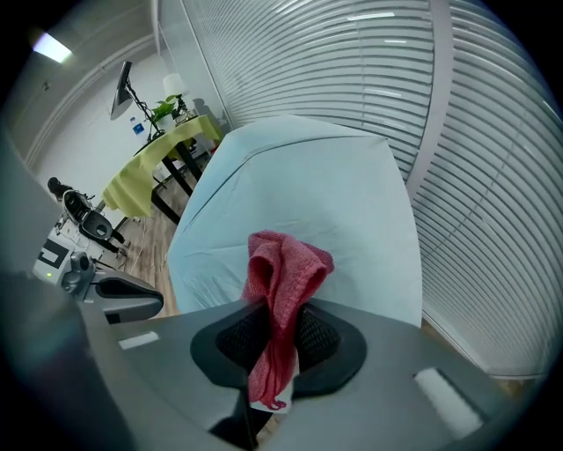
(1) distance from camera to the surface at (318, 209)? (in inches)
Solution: approximately 5.7 inches
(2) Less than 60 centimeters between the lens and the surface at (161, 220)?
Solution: nope
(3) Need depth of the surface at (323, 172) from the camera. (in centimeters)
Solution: approximately 15.5 centimeters
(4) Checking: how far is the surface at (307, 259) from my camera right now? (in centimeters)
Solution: approximately 8.0 centimeters
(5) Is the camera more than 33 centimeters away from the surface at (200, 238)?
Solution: nope
